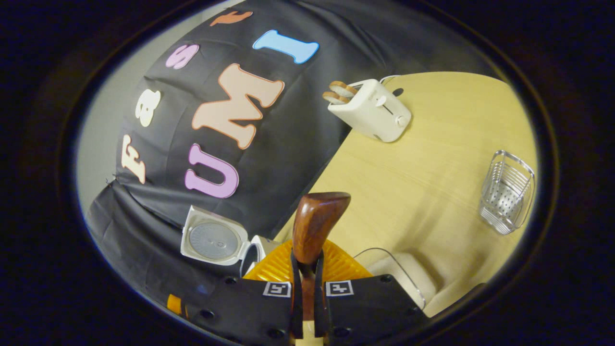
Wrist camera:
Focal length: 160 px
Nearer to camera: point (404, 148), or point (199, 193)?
point (404, 148)
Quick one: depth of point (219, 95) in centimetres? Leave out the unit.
49.0
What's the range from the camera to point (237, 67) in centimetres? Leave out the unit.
45.1
